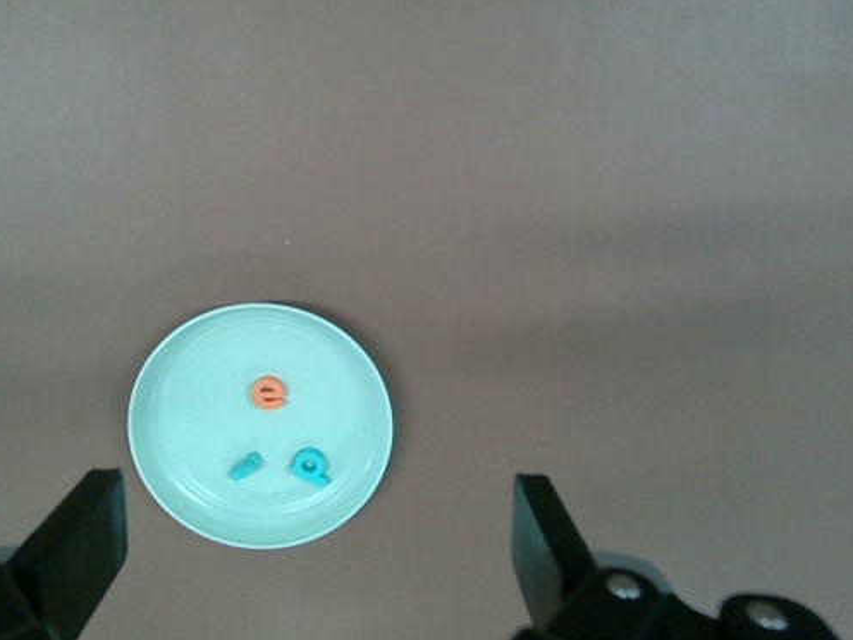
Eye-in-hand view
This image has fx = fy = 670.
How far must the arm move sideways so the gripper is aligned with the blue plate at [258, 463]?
7.1 cm left
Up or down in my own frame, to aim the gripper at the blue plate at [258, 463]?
down
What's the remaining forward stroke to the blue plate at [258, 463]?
about 33.8 cm
